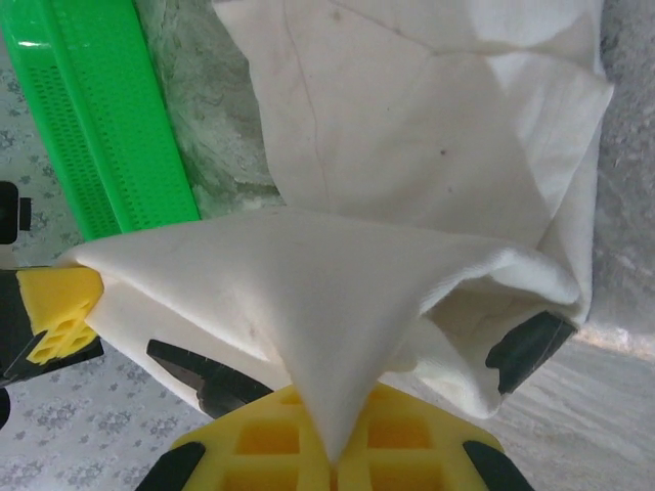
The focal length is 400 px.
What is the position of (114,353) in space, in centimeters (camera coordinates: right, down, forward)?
(-35.1, 17.6, 64.8)

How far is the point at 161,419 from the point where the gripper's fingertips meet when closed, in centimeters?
73.6

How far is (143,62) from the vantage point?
42.6 cm

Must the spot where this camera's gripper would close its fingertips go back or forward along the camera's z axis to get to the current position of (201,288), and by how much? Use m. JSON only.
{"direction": "forward", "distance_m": 0.034}

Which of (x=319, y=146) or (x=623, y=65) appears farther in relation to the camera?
(x=319, y=146)

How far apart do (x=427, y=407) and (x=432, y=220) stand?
6.88 inches

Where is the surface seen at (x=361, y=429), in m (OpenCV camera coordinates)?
(0.006, 0.031, 0.068)

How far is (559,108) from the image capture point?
0.168 m

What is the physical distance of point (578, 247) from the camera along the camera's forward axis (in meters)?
0.180

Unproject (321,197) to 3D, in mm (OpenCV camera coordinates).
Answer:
(-5, -37, 306)

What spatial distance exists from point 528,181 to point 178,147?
0.403 m

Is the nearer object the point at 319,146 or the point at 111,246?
the point at 111,246

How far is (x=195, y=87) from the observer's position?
393 millimetres

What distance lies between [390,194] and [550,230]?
9.8cm

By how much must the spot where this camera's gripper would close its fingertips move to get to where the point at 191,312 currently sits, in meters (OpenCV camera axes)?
(-0.044, -0.014, 0.033)

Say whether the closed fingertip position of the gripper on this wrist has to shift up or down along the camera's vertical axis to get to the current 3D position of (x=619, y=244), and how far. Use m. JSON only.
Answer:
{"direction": "up", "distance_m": 0.036}

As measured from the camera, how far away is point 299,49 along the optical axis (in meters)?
0.271

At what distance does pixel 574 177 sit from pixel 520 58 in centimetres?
5.7

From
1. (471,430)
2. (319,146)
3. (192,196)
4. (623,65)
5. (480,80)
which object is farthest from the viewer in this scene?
(192,196)

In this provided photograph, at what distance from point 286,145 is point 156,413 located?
603 millimetres

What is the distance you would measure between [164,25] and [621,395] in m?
0.472

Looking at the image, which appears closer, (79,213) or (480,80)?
(480,80)

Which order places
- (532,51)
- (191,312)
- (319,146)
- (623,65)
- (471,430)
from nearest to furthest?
(471,430) < (191,312) < (623,65) < (532,51) < (319,146)

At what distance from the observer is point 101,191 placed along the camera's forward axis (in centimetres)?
59.7

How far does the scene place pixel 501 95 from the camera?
18.4cm

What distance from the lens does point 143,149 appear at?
0.427 m

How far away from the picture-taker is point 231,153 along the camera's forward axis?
1.268ft
